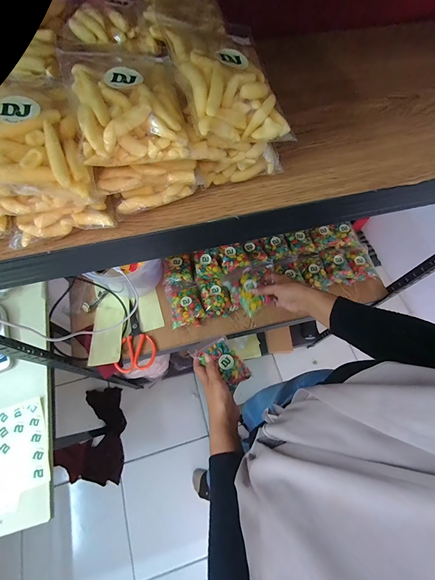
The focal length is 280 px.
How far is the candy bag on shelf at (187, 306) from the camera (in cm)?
75.9
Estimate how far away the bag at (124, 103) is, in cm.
22.9
